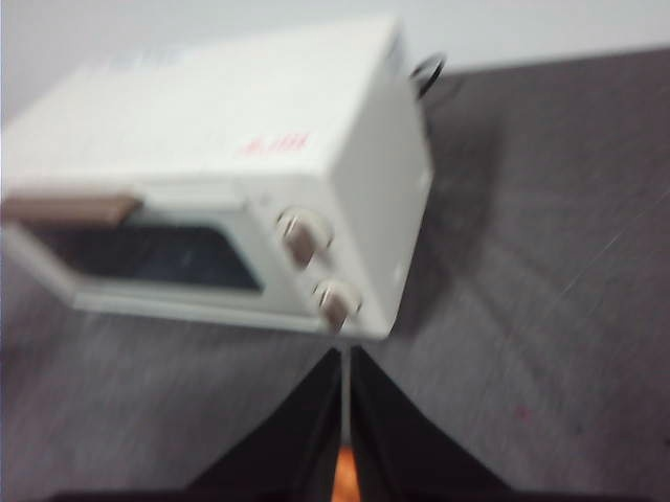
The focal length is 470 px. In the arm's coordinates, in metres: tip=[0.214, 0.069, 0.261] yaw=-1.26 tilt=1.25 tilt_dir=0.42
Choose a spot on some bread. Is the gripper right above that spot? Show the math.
Bread: pixel (345, 476)
Going straight down, the gripper lands: below the image
Offset right in the image ≈ -0.065 m
Offset up in the image ≈ 0.067 m
Image right, in the arm's axes = (cos(yaw), sin(yaw)) = (cos(-1.26), sin(-1.26)) = (0.306, -0.952)
Image up, in the arm's axes = (-sin(yaw), cos(yaw)) = (0.952, 0.306)
Move = offset right × image right + offset up × image up = -0.065 × (0.306, -0.952) + 0.067 × (0.952, 0.306) = (0.044, 0.082) m
New position = tip + move = (0.214, 0.069) + (0.044, 0.082) = (0.258, 0.151) m
Length of the move = √(0.044² + 0.082²) = 0.093 m
Lined up (within 0.02 m)? 0.093 ≥ 0.02, so no
